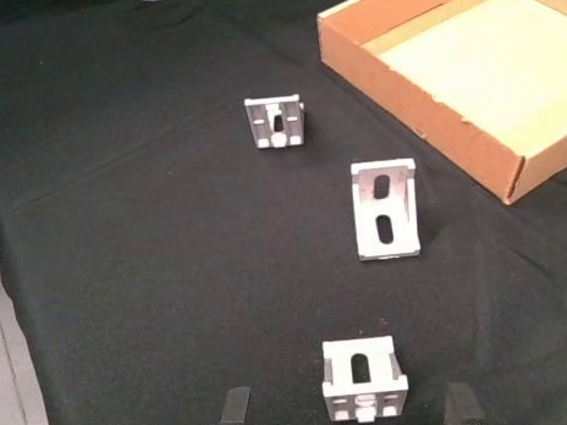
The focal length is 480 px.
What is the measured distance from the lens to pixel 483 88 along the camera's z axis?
35.7 cm

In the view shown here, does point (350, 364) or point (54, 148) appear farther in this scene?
point (54, 148)

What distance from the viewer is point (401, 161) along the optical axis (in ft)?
0.876

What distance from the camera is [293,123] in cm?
32.8

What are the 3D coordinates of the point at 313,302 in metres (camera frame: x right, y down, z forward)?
(0.017, 0.050, 0.266)

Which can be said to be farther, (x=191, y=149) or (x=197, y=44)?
(x=197, y=44)

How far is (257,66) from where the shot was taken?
1.342 ft

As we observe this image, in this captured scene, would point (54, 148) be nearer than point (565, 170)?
No

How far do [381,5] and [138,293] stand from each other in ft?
0.960

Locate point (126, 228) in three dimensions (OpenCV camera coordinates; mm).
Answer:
(-101, 11, 317)

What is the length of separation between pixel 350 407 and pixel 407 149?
0.616 feet

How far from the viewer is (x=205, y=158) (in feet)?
1.144

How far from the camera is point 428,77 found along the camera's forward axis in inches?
14.64

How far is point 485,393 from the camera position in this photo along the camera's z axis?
223 mm

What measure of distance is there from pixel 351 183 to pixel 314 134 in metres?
0.054

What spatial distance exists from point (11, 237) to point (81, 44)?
219 mm

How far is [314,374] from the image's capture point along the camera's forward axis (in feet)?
0.790

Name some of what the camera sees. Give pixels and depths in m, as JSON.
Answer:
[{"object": "box", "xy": [424, 105], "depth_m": 0.312}]
